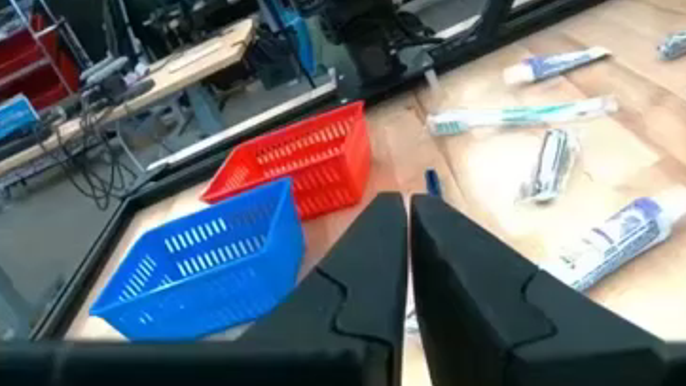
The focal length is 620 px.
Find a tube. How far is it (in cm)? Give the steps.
Position in the image: (613, 239)
Opposite edges: (608, 218), (634, 258)
Apparent span = sqrt((634 - 608)^2 + (258 - 218)^2) = 48 px
Real span: about 2.5 cm
Distance from the camera = focal length * real span / apparent span = 620 * 2.5 / 48 = 32.3 cm
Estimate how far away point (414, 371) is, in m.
0.337
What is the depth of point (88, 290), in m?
0.634
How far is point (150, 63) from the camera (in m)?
2.968
